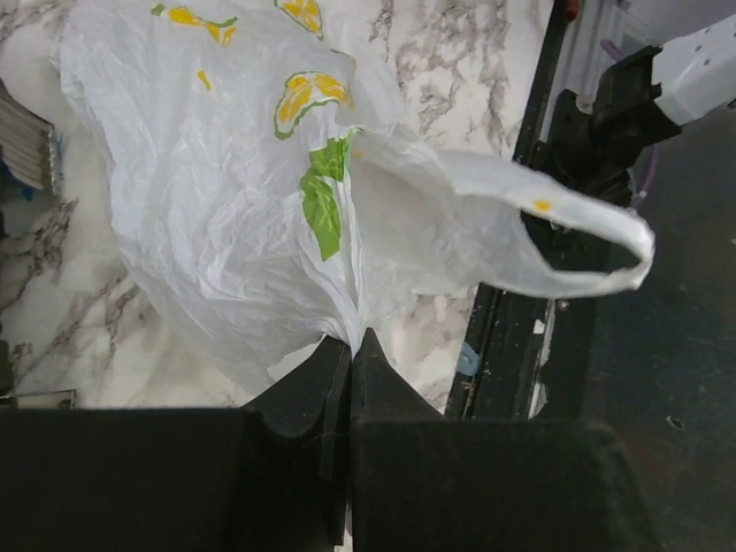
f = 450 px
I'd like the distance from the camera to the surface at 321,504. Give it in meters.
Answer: 0.064 m
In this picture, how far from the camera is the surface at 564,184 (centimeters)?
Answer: 53.9 cm
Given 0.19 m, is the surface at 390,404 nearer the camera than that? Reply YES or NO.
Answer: YES
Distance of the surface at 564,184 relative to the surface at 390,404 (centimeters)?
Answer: 53.0 cm
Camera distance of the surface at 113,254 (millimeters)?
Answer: 377 mm
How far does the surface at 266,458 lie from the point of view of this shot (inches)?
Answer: 1.7 in
